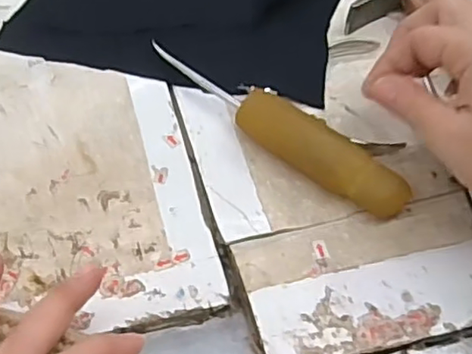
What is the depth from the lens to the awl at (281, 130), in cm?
35.0
